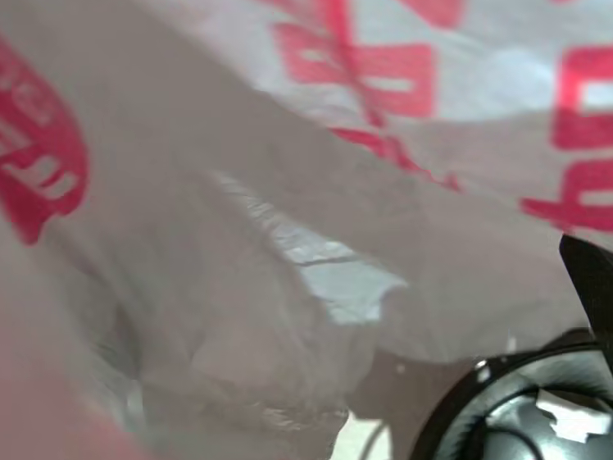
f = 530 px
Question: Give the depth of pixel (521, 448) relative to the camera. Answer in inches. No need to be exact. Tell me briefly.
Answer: Somewhere near 20 inches.

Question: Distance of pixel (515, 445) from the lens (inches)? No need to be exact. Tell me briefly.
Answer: Close to 20 inches.

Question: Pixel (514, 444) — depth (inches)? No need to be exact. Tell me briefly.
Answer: Looks like 20 inches.

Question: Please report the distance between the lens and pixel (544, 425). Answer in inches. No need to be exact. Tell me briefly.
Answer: About 20 inches.

